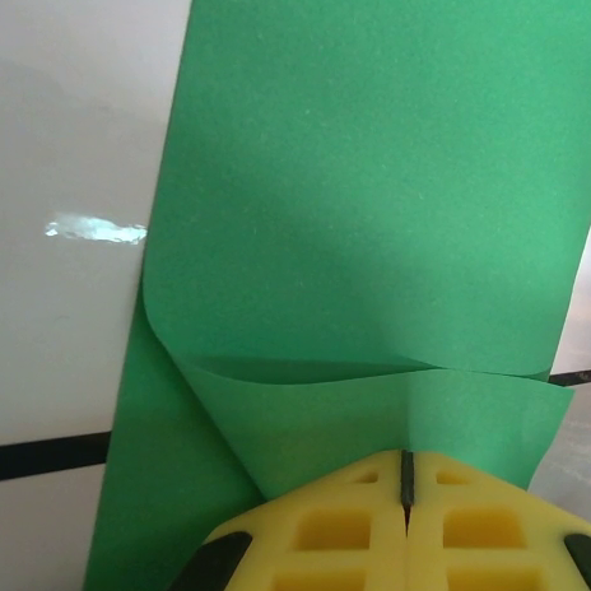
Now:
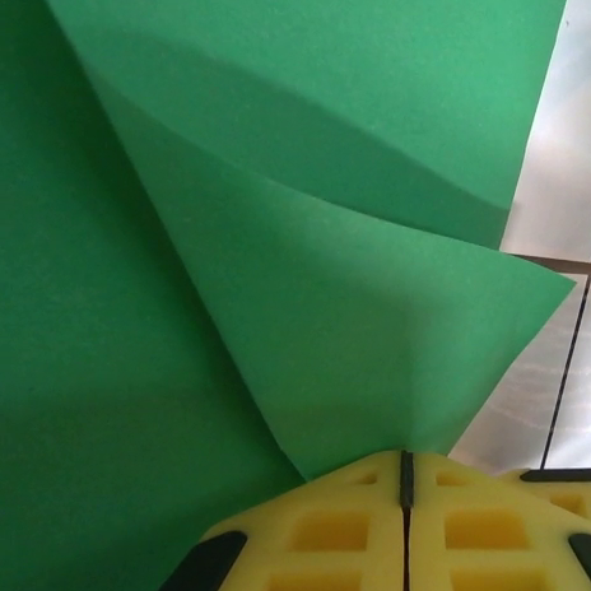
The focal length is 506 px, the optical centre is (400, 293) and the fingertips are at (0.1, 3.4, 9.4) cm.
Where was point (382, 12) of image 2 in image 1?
[443, 212]
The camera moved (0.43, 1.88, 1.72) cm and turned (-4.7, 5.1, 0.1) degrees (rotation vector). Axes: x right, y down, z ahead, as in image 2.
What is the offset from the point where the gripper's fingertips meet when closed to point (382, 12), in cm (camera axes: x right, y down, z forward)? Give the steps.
In image 1: (443, 212)
Lens distortion: small
Without the rotation = (443, 212) rotated by (4.7, -5.1, -0.1) degrees = (398, 169)
Parallax in y = 169 - 12 = 157 px
Pixels from centre = 169 - 293 = -124 px
Depth = (focal length * move down - pixels from centre * move ahead) / parallax = (506 * 1.88 - (-124) * 1.72) / 157 = (951.28 - (-213.28)) / 157 = 1164.56 / 157 = 7.4 cm
Right of the camera = (x - centre x) * depth / focal length = (382 - 400) * 7.4 / 506 = -0.3 cm
Down from the camera = (y - centre y) * depth / focal length = (12 - 293) * 7.4 / 506 = -4.1 cm
Offset = (right, down, depth) - fingertips = (-0.3, -4.1, 7.4) - (0.1, 3.4, 9.4) = (-0.4, -7.5, -2.0) cm
Would the fingertips close on that exact spot? no
